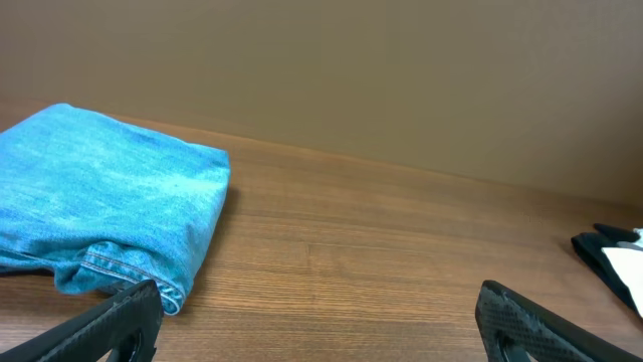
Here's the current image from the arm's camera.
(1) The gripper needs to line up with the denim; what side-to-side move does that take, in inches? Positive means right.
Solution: -7.9
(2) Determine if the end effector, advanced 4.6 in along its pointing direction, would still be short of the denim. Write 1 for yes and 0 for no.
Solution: 1
